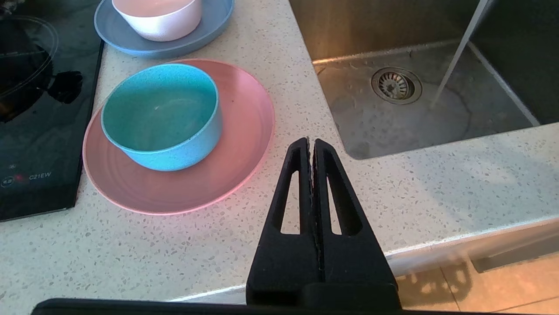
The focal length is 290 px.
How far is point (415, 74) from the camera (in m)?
0.698
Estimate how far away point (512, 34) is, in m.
0.630
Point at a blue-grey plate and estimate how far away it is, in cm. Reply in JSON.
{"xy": [113, 29], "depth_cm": 39.8}
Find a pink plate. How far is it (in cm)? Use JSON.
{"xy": [148, 191], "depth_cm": 29.3}
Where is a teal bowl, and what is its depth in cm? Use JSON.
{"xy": [162, 124], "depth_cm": 32.7}
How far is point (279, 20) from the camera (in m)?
0.442
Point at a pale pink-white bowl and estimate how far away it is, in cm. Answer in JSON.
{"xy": [163, 20], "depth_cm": 36.9}
